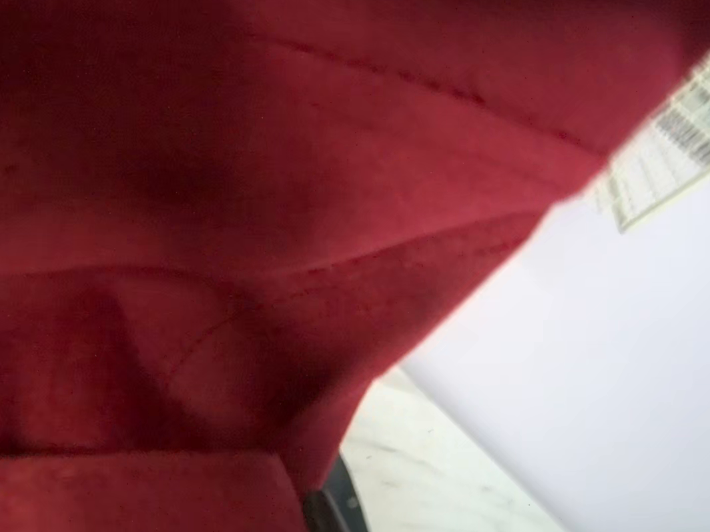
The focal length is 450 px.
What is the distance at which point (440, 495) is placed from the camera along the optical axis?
1.774 ft

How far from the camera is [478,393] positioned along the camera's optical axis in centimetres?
61.8

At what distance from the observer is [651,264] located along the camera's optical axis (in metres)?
0.488

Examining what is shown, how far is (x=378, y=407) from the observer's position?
1.814ft

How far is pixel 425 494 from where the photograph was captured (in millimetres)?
527

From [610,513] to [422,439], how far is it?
25.5 centimetres

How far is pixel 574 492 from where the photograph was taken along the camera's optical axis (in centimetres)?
64.2

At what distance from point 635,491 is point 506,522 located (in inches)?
6.03

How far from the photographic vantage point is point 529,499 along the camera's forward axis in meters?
0.640

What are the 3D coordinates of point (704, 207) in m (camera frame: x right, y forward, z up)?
(0.287, 0.454, 0.047)

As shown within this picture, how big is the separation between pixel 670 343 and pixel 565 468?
20.5 cm

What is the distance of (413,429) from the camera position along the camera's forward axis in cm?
57.1

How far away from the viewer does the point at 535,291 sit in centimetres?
53.7

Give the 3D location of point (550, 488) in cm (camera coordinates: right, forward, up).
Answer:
(24.1, 65.0, -26.7)

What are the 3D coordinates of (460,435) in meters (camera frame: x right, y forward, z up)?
(0.127, 0.623, -0.203)
